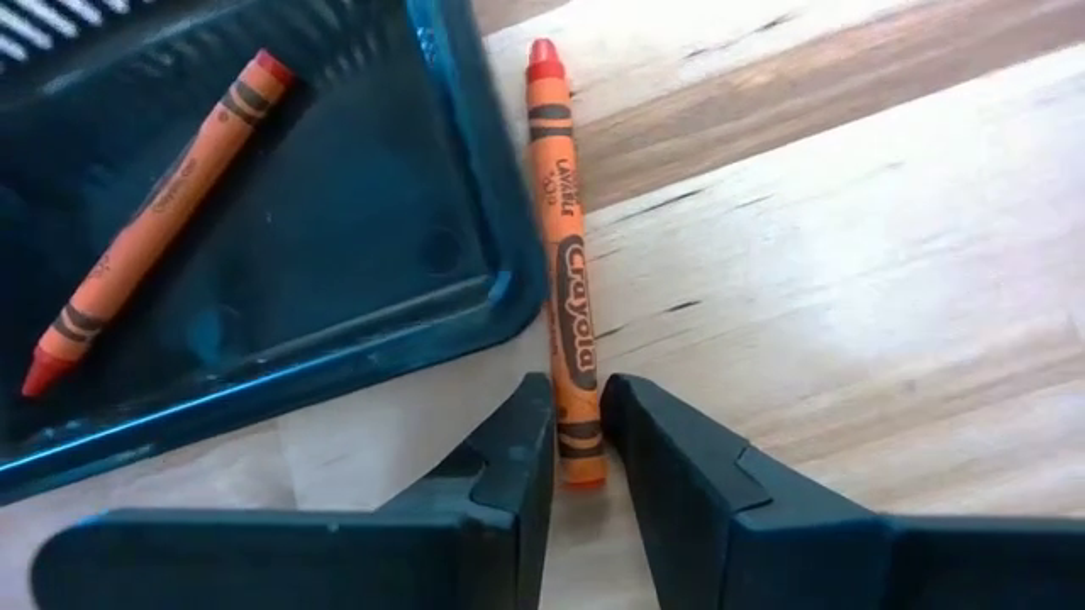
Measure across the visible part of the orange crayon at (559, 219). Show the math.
True size ≈ 8.4 cm
Edge pixels: (542, 39), (586, 489)
Size in pixels = √((586 − 542)² + (489 − 39)²) = 452 px
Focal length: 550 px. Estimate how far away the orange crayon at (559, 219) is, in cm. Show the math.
Depth = focal length × true size ÷ size in pixels = 550 × 8.4 ÷ 452 = 10.2 cm
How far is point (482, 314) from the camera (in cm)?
10.5
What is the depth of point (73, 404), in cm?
11.9
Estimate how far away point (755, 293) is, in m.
0.098
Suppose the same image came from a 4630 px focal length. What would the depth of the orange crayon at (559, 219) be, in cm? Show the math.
Depth = focal length × true size ÷ size in pixels = 4630 × 8.4 ÷ 452 = 86.0 cm
